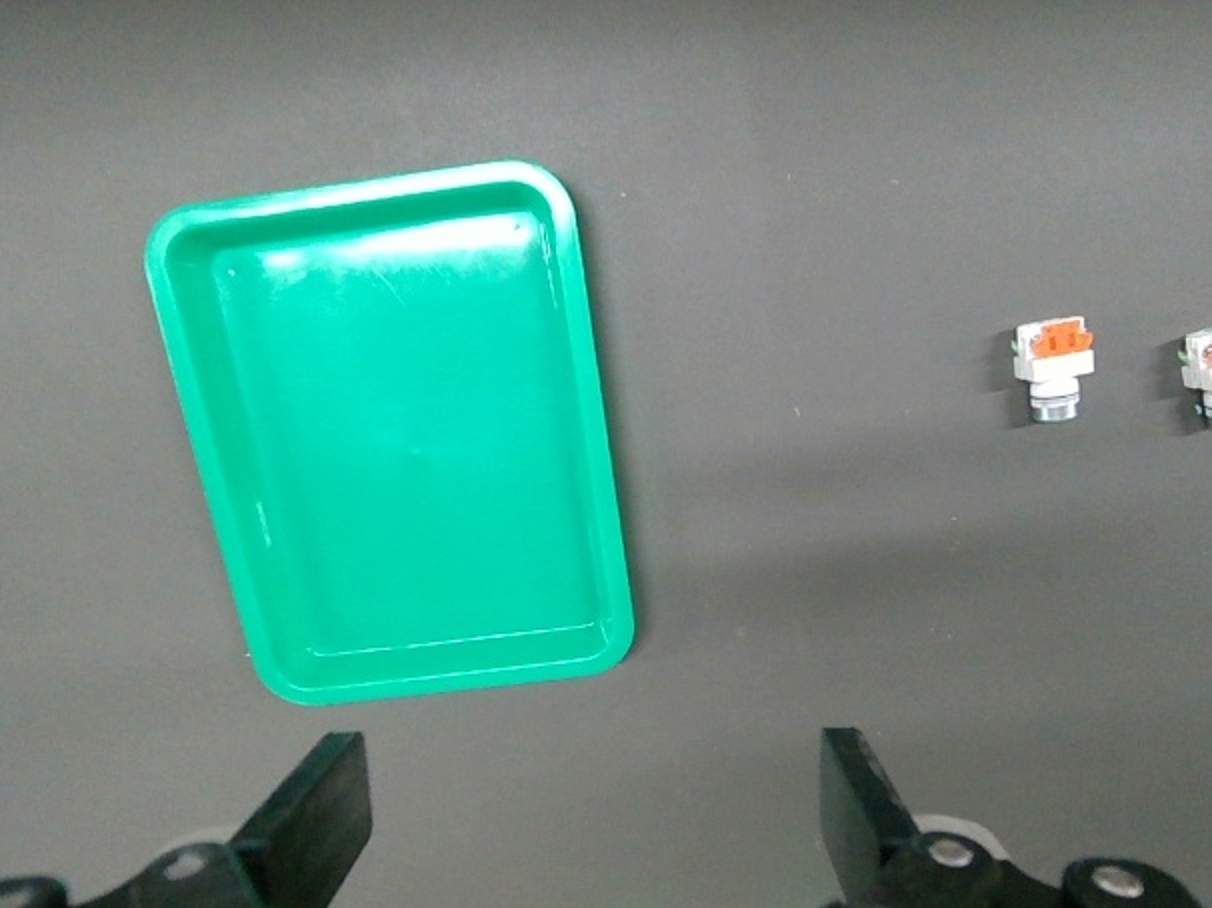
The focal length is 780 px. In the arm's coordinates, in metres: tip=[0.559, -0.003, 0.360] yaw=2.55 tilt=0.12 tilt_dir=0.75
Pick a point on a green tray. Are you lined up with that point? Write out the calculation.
Green tray: pixel (381, 345)
Where the gripper would land: (646, 468)
Offset right in the image ~ -0.171 m
Offset up in the image ~ 0.085 m
Image right, in the arm's axes = (cos(yaw), sin(yaw)) = (cos(2.55), sin(2.55)) = (-0.830, 0.558)
Image up, in the arm's axes = (-sin(yaw), cos(yaw)) = (-0.558, -0.830)
Move = offset right * image right + offset up * image up = -0.171 * (-0.830, 0.558) + 0.085 * (-0.558, -0.830) = (0.095, -0.166) m
New position = tip + move = (0.559, -0.003) + (0.095, -0.166) = (0.654, -0.169) m
Length of the move = sqrt(0.095**2 + (-0.166)**2) = 0.191 m
Lined up (within 0.02 m)? 0.191 >= 0.02, so no
